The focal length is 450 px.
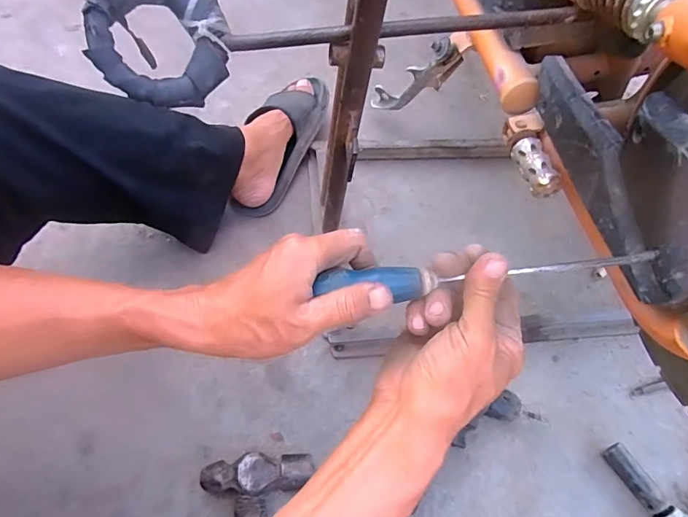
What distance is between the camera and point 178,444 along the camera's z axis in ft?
1.766

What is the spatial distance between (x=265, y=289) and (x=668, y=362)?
443 millimetres

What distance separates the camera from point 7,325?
0.298 meters

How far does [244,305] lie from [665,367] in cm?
45.6

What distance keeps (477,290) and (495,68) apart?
0.359 metres

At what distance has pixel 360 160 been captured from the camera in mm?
759

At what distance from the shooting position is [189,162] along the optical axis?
21.44 inches

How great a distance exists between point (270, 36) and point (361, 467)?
1.195ft

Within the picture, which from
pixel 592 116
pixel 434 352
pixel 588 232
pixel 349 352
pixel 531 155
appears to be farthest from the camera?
pixel 588 232

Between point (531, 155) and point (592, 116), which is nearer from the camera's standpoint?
point (592, 116)

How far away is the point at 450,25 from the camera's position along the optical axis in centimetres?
41.7

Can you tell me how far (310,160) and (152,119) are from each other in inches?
11.05

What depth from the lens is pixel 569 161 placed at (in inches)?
17.00

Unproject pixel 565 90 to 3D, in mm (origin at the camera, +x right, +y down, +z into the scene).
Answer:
(222, -168, 444)

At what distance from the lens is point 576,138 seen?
1.378ft

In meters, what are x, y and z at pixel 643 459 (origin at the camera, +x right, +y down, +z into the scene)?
(0.382, 0.256, 0.569)

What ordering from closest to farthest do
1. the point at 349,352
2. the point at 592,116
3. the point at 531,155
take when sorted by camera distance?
the point at 592,116 → the point at 531,155 → the point at 349,352

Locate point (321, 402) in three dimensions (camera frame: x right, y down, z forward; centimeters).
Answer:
(-3.0, 18.5, 57.6)

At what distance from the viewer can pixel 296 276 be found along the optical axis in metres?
0.289

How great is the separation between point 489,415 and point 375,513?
34.5cm

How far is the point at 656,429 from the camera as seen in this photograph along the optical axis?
0.585 metres

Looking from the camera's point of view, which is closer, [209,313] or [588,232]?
[209,313]

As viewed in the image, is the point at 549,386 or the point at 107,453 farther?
the point at 549,386
